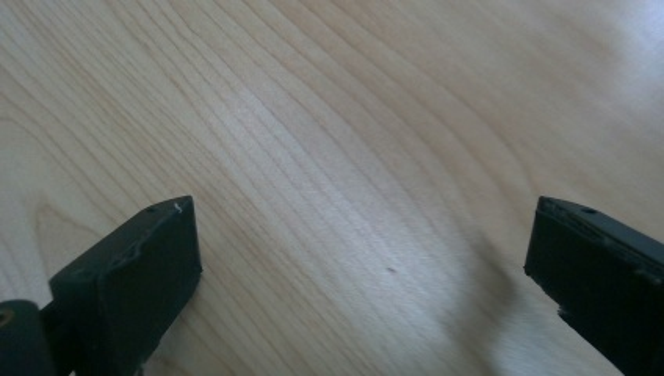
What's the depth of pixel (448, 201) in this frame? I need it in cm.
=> ~11.3 cm.
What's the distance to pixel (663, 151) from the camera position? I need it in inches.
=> ~5.0 in.
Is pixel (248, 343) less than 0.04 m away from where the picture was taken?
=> No.
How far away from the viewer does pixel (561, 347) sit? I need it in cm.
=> ~9.7 cm.
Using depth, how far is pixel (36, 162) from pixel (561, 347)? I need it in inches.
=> ~6.7 in.
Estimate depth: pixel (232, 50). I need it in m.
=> ~0.134 m.
